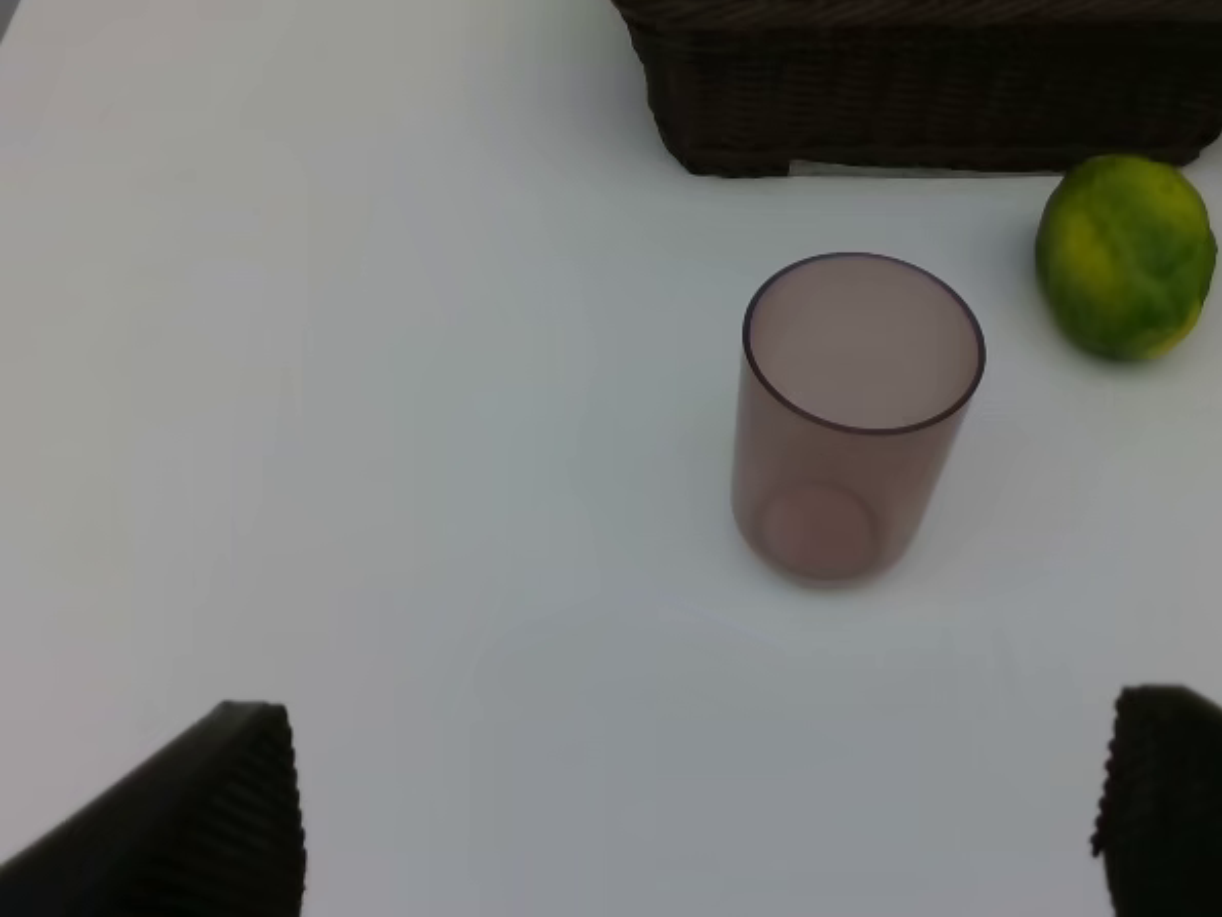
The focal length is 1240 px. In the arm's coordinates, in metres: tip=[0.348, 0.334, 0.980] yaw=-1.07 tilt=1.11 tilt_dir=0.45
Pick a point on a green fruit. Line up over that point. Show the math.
Green fruit: pixel (1126, 253)
Going straight down, the gripper lands: below the image
Offset right in the image ~ 0.175 m
Offset up in the image ~ 0.267 m
Image right, in the arm's axes = (cos(yaw), sin(yaw)) = (cos(-1.07), sin(-1.07)) = (0.480, -0.877)
Image up, in the arm's axes = (-sin(yaw), cos(yaw)) = (0.877, 0.480)
Move = offset right * image right + offset up * image up = 0.175 * (0.480, -0.877) + 0.267 * (0.877, 0.480) = (0.318, -0.025) m
Target = tip + move = (0.348, 0.334) + (0.318, -0.025) = (0.666, 0.309) m
Distance to move = sqrt(0.318**2 + (-0.025)**2) = 0.319 m
Already lined up (within 0.02 m)? 0.319 >= 0.02, so no
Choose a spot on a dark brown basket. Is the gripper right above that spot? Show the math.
Dark brown basket: pixel (944, 105)
Going straight down, the gripper lands: below the image
Offset right in the image ~ 0.126 m
Offset up in the image ~ 0.356 m
Image right, in the arm's axes = (cos(yaw), sin(yaw)) = (cos(-1.07), sin(-1.07)) = (0.480, -0.877)
Image up, in the arm's axes = (-sin(yaw), cos(yaw)) = (0.877, 0.480)
Move = offset right * image right + offset up * image up = 0.126 * (0.480, -0.877) + 0.356 * (0.877, 0.480) = (0.373, 0.060) m
Target = tip + move = (0.348, 0.334) + (0.373, 0.060) = (0.721, 0.394) m
Distance to move = sqrt(0.373**2 + 0.060**2) = 0.378 m
Lined up (within 0.02 m)? 0.378 >= 0.02, so no
